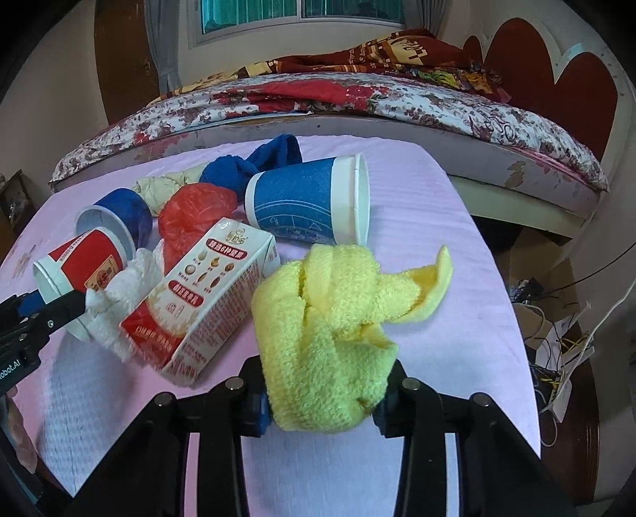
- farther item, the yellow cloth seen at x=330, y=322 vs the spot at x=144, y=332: the spot at x=144, y=332
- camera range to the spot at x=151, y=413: 5.6 centimetres
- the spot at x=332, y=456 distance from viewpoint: 9.7 centimetres
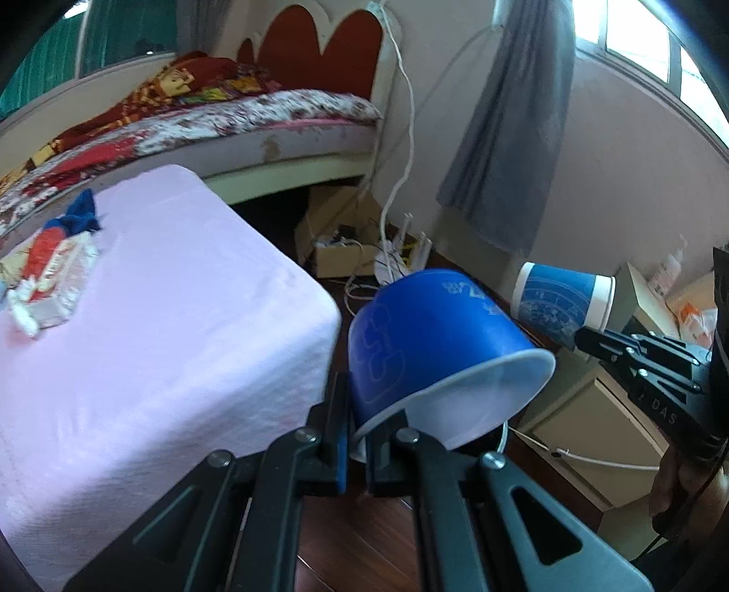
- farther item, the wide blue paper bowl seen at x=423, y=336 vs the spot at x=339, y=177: the spot at x=339, y=177
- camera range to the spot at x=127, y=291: 19.0 centimetres
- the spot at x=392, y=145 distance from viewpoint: 90.3 centimetres
